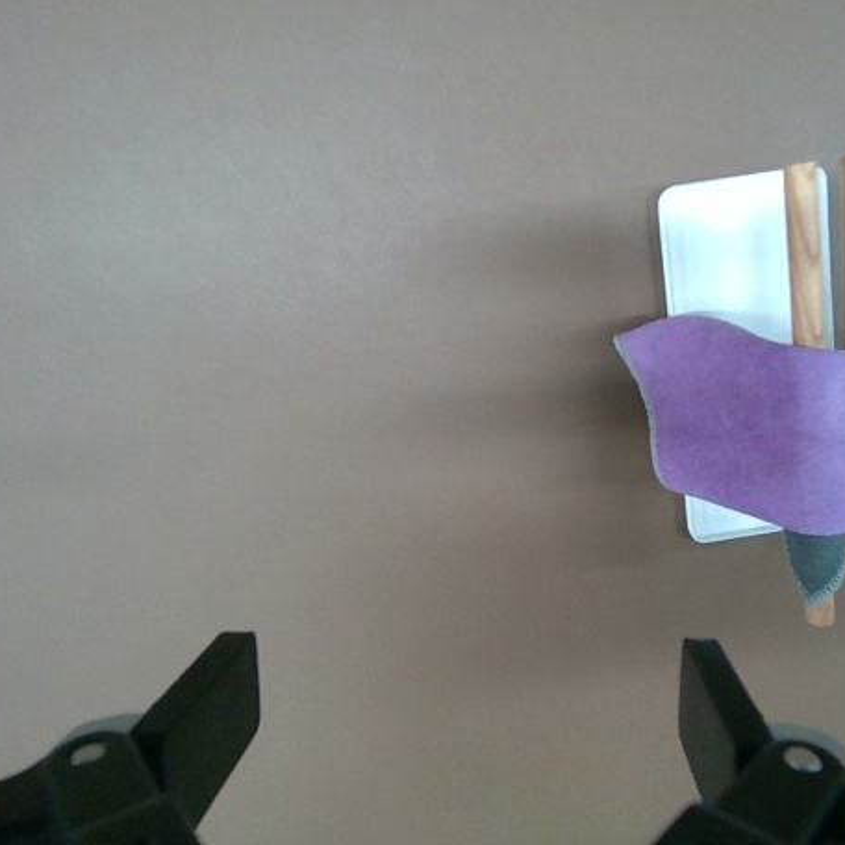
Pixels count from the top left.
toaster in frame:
nope
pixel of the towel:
(781, 427)
